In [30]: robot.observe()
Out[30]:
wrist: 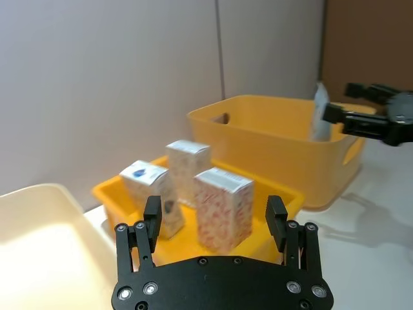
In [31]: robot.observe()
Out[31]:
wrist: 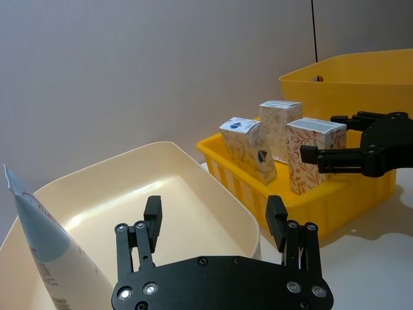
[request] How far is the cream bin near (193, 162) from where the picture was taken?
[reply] 359 millimetres.
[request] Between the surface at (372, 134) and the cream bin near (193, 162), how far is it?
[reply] 215 millimetres.
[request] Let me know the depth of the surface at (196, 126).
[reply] 504 millimetres.
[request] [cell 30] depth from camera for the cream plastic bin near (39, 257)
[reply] 342 millimetres.
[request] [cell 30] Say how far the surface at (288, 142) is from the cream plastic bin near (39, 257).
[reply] 377 millimetres.
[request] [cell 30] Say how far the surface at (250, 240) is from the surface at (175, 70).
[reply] 359 millimetres.
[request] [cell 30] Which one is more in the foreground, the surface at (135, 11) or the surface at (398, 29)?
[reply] The surface at (135, 11).
